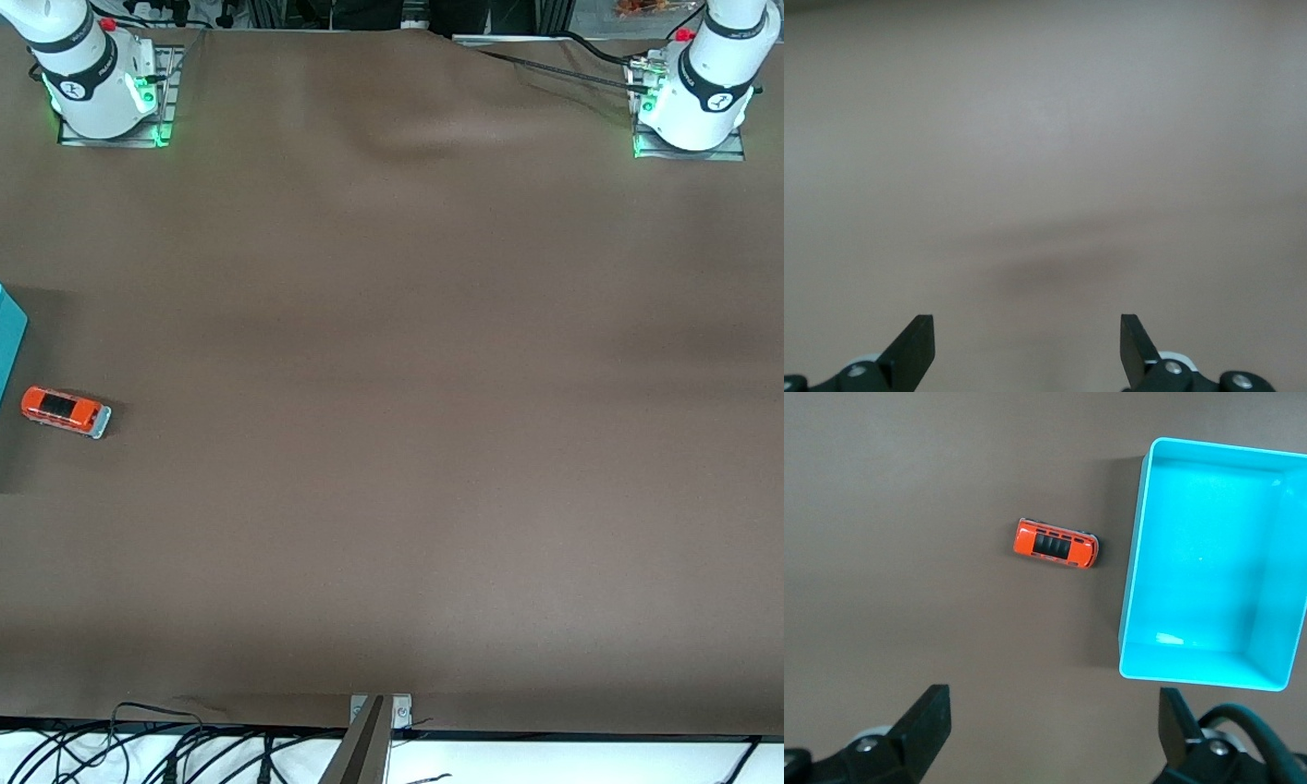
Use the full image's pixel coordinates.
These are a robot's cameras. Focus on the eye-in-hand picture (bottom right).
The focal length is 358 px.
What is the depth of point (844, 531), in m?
0.547
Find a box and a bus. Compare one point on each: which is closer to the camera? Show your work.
Box: pixel (1216, 564), depth ≈ 55.9 cm
Bus: pixel (1054, 544), depth ≈ 50.2 cm
Comparison: 50.2 < 55.9
Answer: bus
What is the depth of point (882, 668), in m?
0.594
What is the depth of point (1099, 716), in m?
0.614
